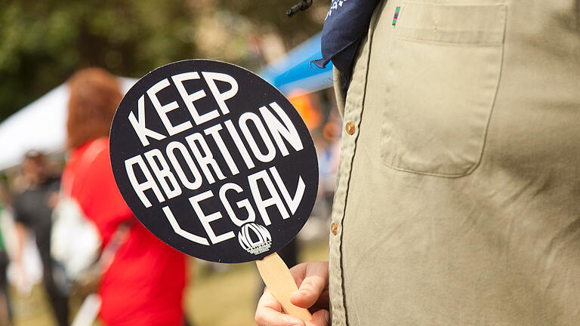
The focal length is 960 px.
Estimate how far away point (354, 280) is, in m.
0.923
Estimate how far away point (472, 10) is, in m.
0.858
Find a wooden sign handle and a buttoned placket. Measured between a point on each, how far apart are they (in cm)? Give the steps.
Wooden sign handle: at (281, 284), depth ≈ 99.4 cm
Buttoned placket: at (344, 174), depth ≈ 95.0 cm
Offset in the image plane ≈ 13.0 cm
Depth offset = 99.4 - 95.0 = 4.4 cm
Straight-line distance = sqrt(offset in the image plane^2 + depth offset^2) = sqrt(13.0^2 + 4.4^2) = 13.7 cm
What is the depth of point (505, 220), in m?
0.848
